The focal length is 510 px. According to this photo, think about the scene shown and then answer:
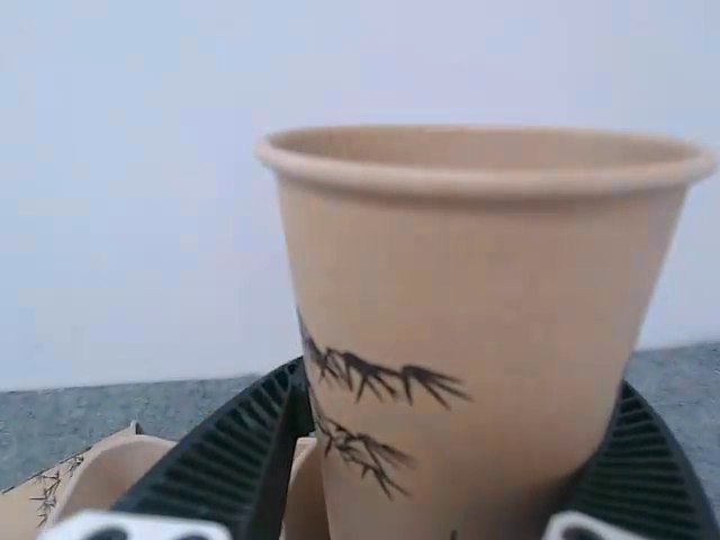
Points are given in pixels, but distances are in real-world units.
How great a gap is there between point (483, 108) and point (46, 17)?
0.286m

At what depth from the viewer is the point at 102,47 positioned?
0.316 meters

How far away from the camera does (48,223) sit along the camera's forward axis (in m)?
0.368

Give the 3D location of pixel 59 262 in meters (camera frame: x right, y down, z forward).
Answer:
(-0.235, -0.006, 0.384)

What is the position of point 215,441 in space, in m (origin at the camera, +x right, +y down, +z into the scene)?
(-0.028, 0.031, 0.092)

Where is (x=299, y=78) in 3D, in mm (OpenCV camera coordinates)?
(-48, -129, 341)

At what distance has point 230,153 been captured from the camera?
0.360 m

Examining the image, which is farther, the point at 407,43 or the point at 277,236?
the point at 277,236

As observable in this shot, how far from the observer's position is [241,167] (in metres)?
0.367

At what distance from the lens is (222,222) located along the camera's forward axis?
38.6 centimetres

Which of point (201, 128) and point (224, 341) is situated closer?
point (201, 128)

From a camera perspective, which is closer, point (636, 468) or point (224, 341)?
point (636, 468)

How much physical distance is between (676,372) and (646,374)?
2.9 centimetres

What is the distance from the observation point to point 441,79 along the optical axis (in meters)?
0.354

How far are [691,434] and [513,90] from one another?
0.296m

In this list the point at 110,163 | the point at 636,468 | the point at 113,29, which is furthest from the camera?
the point at 110,163

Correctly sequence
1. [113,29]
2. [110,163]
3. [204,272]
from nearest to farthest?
[113,29] < [110,163] < [204,272]

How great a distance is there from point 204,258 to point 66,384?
157 mm

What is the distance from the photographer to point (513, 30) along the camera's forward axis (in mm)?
343

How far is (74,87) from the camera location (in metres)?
0.325

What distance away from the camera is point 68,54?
0.315 metres

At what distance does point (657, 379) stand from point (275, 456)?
44.8 centimetres

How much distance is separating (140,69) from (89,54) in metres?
0.030
